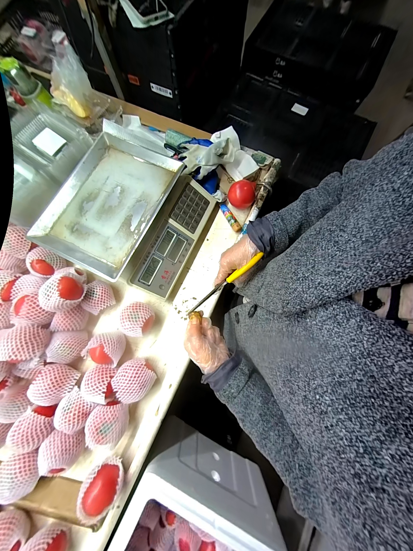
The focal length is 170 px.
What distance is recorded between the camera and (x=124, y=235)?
0.422 metres

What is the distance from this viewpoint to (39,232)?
418mm

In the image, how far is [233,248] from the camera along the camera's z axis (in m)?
0.347

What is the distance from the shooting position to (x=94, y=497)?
1.161 feet

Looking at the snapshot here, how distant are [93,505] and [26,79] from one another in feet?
3.633

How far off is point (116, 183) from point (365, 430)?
1.933 ft

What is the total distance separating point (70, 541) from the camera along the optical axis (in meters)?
0.393

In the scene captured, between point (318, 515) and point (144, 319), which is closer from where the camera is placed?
point (318, 515)

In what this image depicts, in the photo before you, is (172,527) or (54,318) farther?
(172,527)

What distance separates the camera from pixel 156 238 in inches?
17.68

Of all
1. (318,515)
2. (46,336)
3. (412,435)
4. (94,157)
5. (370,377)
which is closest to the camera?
(412,435)

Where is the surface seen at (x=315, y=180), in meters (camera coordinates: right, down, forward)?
(0.391, -0.340, 0.623)

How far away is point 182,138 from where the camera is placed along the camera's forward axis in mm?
556

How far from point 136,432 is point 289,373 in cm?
47.8

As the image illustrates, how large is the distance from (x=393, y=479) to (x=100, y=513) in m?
0.540

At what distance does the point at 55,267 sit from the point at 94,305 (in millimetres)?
165

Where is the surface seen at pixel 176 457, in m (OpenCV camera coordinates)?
(-0.082, 0.494, 0.471)

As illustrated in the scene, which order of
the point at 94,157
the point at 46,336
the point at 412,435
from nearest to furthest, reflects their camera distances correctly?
the point at 412,435 < the point at 46,336 < the point at 94,157

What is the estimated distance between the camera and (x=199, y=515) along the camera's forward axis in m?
0.379

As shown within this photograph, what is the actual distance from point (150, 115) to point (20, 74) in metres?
0.370

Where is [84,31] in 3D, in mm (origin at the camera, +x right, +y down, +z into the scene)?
(-328, -658, 467)

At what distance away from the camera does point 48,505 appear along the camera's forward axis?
0.384 m
